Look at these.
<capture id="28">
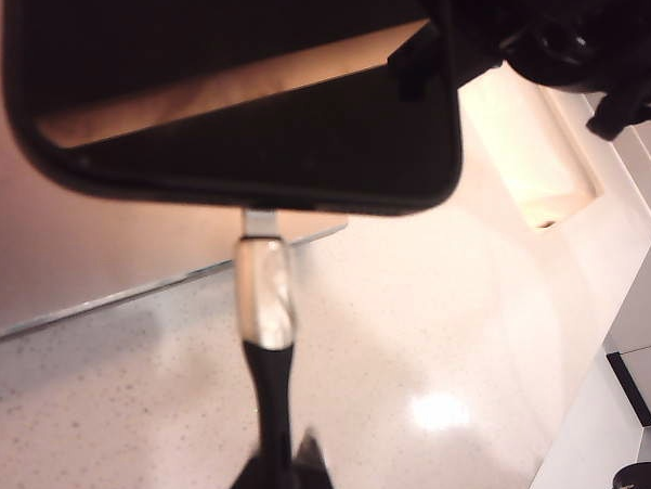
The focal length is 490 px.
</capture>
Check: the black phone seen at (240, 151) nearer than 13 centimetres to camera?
Yes.
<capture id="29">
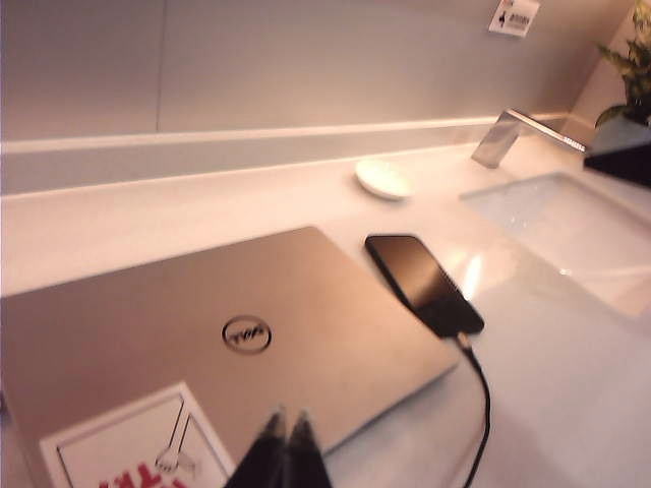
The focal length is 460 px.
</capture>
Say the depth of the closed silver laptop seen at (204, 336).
36.6 centimetres.
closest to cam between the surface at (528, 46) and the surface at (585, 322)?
The surface at (585, 322).
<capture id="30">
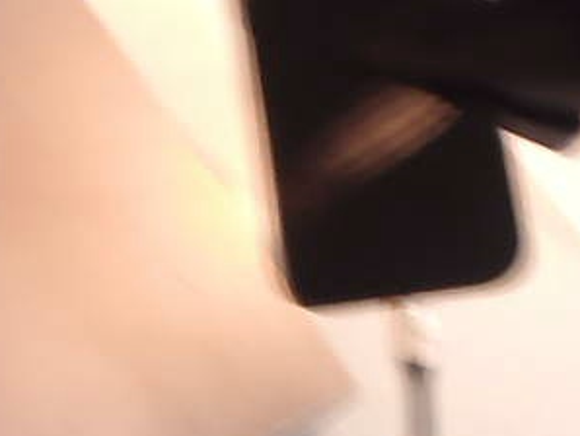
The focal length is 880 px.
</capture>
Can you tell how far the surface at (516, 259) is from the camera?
27.2 centimetres.
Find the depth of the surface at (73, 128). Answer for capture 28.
6.8 centimetres.
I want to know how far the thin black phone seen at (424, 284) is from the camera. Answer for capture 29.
52.2 centimetres.
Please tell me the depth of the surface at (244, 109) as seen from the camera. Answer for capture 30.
47.3 centimetres.
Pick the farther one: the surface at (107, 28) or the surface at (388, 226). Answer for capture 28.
The surface at (388, 226).
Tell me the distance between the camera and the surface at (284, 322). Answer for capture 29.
40.1 centimetres.
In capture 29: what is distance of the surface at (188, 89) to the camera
53.5 centimetres.
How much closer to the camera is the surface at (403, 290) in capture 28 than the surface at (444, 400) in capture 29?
9.2 centimetres.
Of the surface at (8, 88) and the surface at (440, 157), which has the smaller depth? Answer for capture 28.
The surface at (8, 88).
